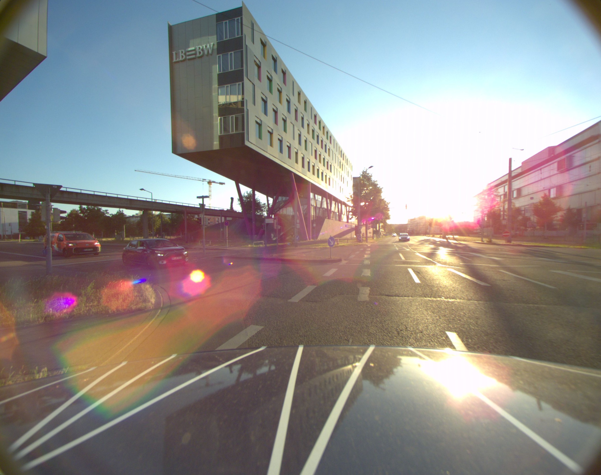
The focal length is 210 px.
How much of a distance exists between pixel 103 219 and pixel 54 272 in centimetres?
3765

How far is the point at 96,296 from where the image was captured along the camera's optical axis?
225 inches

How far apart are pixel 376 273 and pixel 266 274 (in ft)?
15.1

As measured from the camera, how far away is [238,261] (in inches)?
506

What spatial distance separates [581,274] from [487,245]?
55.5ft

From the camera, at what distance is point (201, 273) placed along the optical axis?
31.0 feet

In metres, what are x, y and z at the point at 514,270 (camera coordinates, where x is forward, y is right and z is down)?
(8.24, 8.31, 1.18)

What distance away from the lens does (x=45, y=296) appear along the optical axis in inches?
235

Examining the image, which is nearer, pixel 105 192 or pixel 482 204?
pixel 482 204

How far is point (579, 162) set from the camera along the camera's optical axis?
2097 inches

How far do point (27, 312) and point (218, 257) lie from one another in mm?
10173

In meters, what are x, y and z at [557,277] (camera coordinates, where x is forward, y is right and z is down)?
(6.88, 8.34, 1.22)

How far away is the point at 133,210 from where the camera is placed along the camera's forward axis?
113ft

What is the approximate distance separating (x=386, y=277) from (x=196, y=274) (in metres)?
7.85

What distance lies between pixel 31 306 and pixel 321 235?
45225mm

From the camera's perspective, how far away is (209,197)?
52.0 feet

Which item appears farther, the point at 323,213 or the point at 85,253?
the point at 323,213

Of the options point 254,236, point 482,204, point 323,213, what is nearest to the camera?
point 482,204

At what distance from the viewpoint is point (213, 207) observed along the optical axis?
4725 centimetres

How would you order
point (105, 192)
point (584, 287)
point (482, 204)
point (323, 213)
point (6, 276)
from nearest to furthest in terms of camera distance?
point (584, 287), point (6, 276), point (482, 204), point (105, 192), point (323, 213)

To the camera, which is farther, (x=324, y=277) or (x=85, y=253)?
(x=85, y=253)

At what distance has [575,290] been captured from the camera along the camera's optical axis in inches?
220

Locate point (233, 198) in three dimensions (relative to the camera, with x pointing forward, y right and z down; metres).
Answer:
(68.43, -22.01, -13.45)
